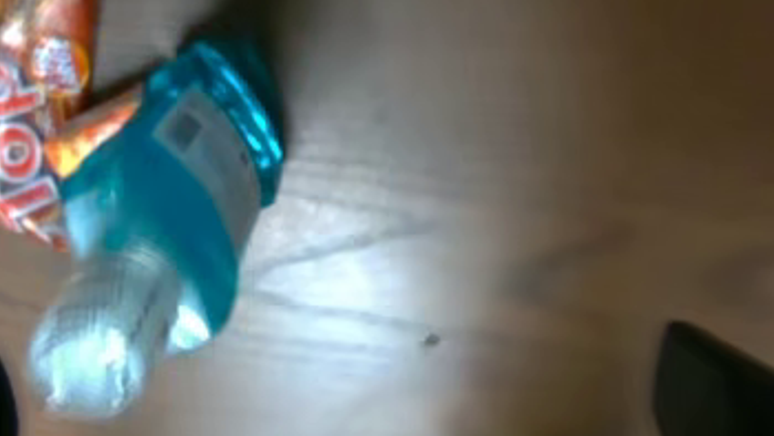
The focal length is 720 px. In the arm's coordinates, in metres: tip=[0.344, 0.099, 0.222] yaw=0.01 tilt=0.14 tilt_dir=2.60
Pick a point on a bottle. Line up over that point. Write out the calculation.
Bottle: at (169, 191)
Spot straight below the gripper: (378, 26)
Gap right in the picture: about -0.061 m
Gap up in the picture: about -0.031 m
Picture right, in the arm's axes = (cos(yaw), sin(yaw)) = (cos(0.01), sin(0.01)) = (1.000, 0.010)
Picture up, in the arm's axes = (-sin(yaw), cos(yaw)) = (-0.010, 1.000)
Move = gap right * picture right + gap up * picture up = -0.061 * (1.000, 0.010) + (-0.031) * (-0.010, 1.000) = (-0.061, -0.032) m
Target = tip + move = (0.344, 0.099) + (-0.061, -0.032) = (0.283, 0.067) m
Length of the move = sqrt((-0.061)^2 + (-0.032)^2) = 0.069 m
Lined up already (within 0.02 m)? 0.069 >= 0.02, so no
